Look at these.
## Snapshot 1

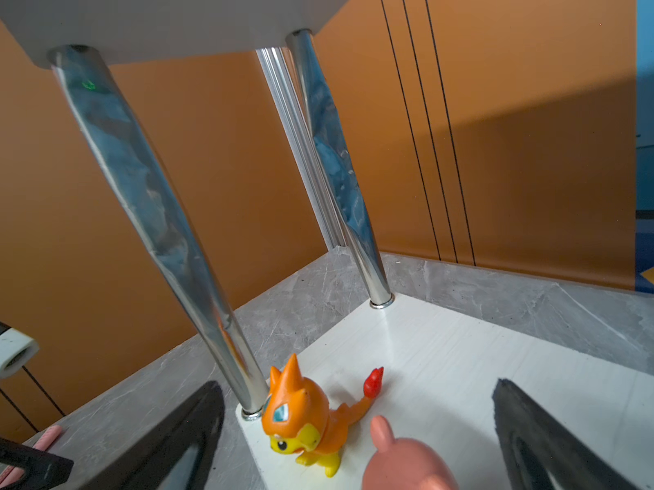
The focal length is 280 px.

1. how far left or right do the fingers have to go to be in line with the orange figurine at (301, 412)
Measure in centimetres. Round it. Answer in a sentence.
The lateral move that lines the hand up with the orange figurine at (301, 412) is 3 cm to the left.
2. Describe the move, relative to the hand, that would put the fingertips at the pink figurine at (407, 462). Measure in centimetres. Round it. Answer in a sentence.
I can touch the pink figurine at (407, 462) with my fingertips by moving 2 cm to the right, 3 cm down and 0 cm back.
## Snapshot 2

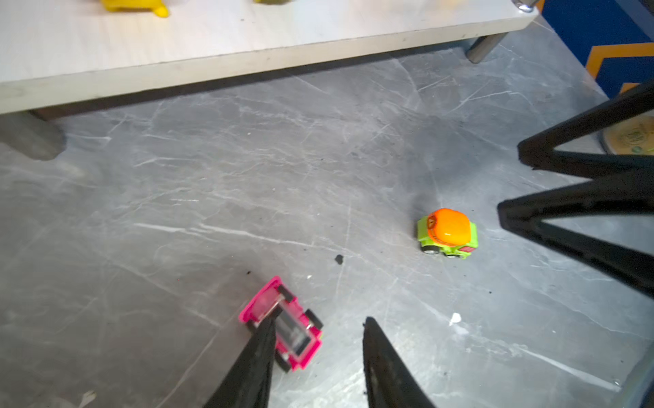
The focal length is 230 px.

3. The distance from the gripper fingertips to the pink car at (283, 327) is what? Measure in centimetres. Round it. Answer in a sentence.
The pink car at (283, 327) sits 5 cm from the gripper's fingertips.
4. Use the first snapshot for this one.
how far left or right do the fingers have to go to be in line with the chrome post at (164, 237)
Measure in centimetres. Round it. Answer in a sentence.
The left/right displacement of the chrome post at (164, 237) relative to the tool tip is 13 cm to the left.
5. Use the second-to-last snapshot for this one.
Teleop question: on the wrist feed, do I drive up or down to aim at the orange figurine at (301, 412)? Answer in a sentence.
To be aimed dead at the orange figurine at (301, 412), I should move in my camera view down.
